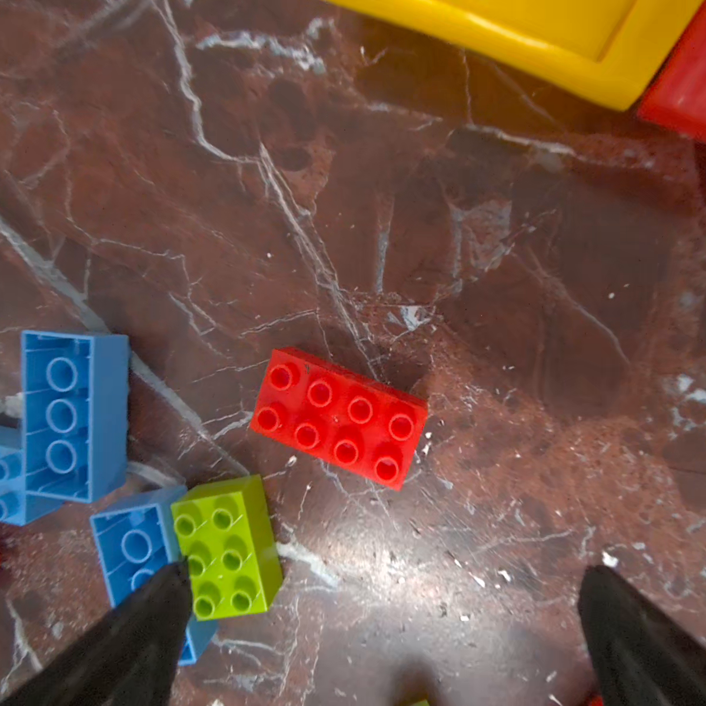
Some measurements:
Which half of the picture (left or right) would you mask so that the blue brick seen at (74, 366) disappears? left
Which way would a fan aimed from the red lego seen at (341, 418) at the blue brick seen at (74, 366) push the air, right or left as seen by the camera? left
Cropping away the half of the image with the part of the end yellow bin seen at (592, 45), which half would be kept, right or left? left
